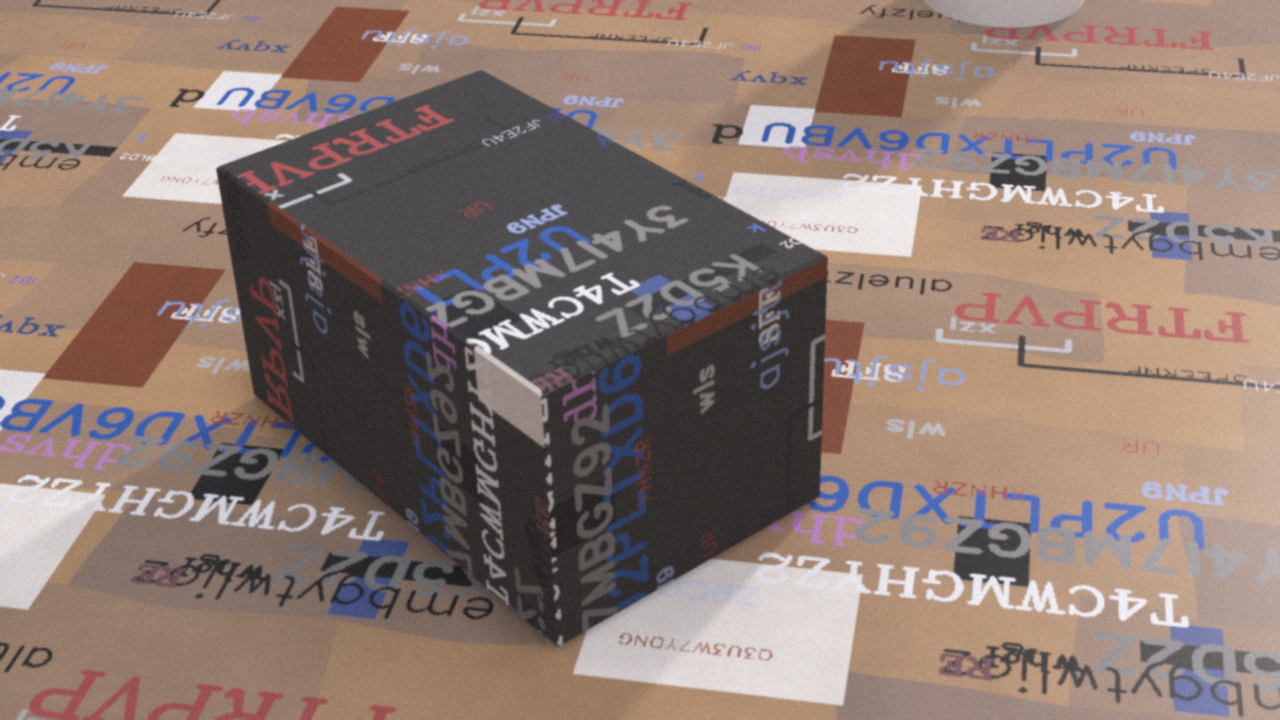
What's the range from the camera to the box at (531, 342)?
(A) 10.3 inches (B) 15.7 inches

B

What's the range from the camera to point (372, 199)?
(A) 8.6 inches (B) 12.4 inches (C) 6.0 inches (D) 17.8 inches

D

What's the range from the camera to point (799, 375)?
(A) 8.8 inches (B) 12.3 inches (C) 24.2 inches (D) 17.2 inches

D

